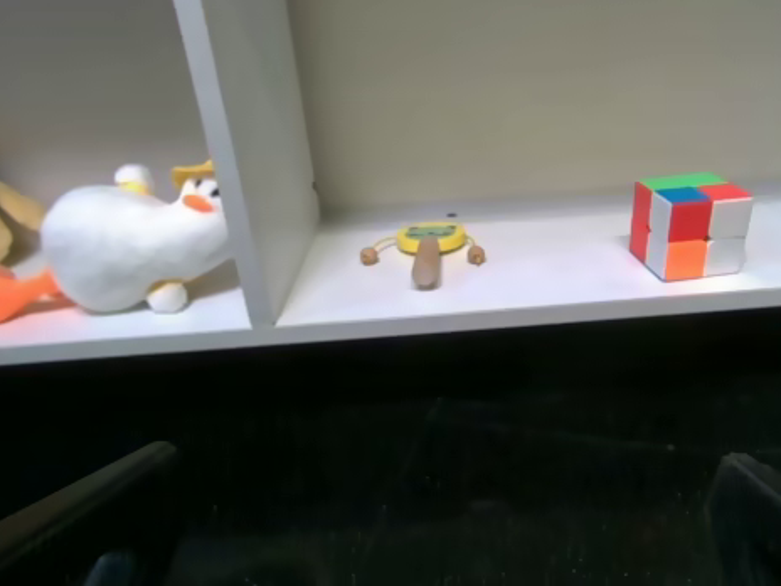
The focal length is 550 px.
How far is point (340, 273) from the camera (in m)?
0.38
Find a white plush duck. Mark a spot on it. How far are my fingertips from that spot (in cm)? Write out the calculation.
Where the fingertips would meet: pixel (449, 457), depth ≈ 9.9 cm
White plush duck: pixel (133, 246), depth ≈ 30.8 cm
Ahead = object depth - fingertip depth = 30.8 - 9.9 = 20.9 cm
Right of the fingertips ≈ -17.7 cm
Down from the fingertips ≈ -5.4 cm
Total distance = √(ahead² + right² + down²) = √(20.9² + (-17.7)² + (-5.4)²) = 27.9 cm
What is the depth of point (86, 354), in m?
0.31
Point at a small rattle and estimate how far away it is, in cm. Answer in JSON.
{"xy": [425, 248], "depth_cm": 38.6}
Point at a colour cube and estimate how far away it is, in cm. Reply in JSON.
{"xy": [687, 228], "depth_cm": 31.9}
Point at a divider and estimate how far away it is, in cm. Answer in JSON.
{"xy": [241, 149], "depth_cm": 28.5}
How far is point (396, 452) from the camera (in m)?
0.34
